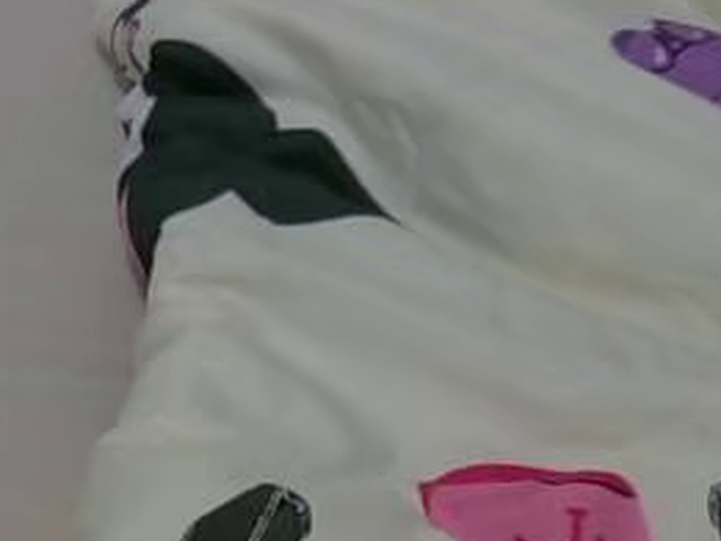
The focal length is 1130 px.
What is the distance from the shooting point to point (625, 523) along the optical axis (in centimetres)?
30.5

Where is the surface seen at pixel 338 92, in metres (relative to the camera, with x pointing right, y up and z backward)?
(-0.007, 0.064, -0.425)

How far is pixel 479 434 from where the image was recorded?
0.33 metres

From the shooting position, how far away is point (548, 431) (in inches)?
13.04

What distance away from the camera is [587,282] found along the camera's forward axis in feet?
1.25

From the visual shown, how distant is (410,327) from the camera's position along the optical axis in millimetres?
354

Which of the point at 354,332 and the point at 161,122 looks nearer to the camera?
the point at 354,332

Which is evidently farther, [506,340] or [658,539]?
[506,340]

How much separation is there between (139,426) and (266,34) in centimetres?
18.5

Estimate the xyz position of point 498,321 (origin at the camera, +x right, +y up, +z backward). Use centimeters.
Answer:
(4.5, -1.7, -36.1)

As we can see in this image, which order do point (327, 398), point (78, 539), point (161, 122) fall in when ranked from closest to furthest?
point (78, 539) < point (327, 398) < point (161, 122)

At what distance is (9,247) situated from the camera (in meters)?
0.38

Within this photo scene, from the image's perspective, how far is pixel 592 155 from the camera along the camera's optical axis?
16.37 inches

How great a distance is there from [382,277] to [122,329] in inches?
3.25

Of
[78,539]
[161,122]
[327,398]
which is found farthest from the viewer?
[161,122]

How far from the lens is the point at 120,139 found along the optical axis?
42.2 cm

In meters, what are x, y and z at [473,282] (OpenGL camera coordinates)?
(0.038, -0.005, -0.369)

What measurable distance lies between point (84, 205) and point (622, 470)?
7.98 inches

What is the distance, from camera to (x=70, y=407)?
0.33 metres

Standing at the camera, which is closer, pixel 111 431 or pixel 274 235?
pixel 111 431

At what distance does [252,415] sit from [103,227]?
0.10m

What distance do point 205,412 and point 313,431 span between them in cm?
3.1

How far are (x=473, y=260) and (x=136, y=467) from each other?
0.441ft
